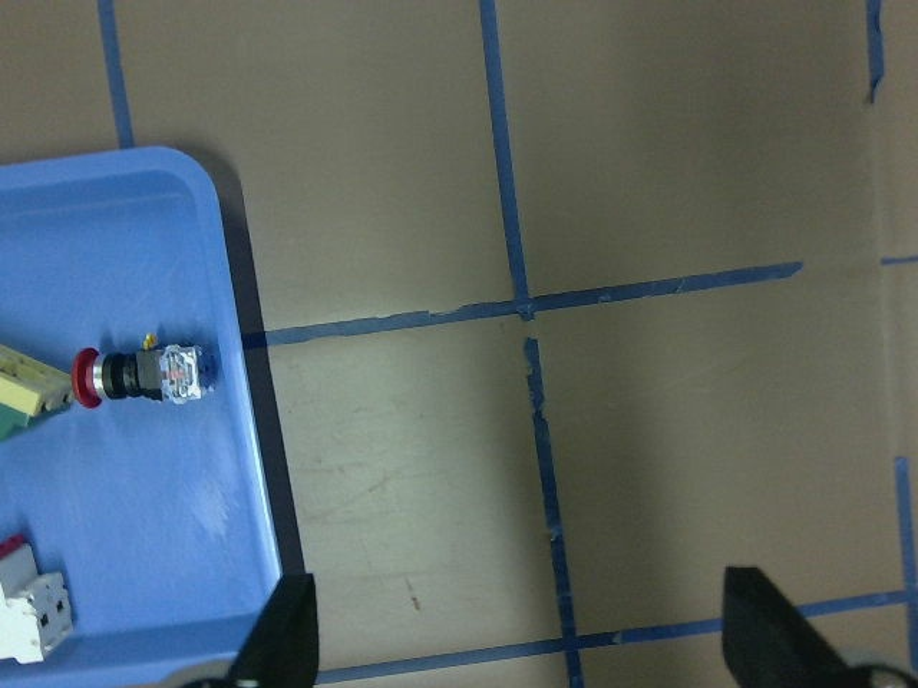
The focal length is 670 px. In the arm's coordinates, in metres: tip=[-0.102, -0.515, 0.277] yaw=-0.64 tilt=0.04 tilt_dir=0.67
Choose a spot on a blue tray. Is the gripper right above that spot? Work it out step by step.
Blue tray: at (135, 495)
Spot straight below the gripper: (480, 402)
Offset right in the picture ≈ -0.234 m
Offset up in the picture ≈ -0.057 m
Picture right, in the arm's axes = (cos(yaw), sin(yaw)) = (cos(-0.64), sin(-0.64)) = (0.802, -0.597)
Picture up, in the arm's axes = (-sin(yaw), cos(yaw)) = (0.597, 0.802)
Move = offset right × picture right + offset up × picture up = -0.234 × (0.802, -0.597) + (-0.057) × (0.597, 0.802) = (-0.222, 0.094) m
New position = tip + move = (-0.102, -0.515) + (-0.222, 0.094) = (-0.324, -0.421) m
Length of the move = √((-0.222)² + 0.094²) = 0.241 m
Lined up (within 0.02 m)? 0.241 ≥ 0.02, so no
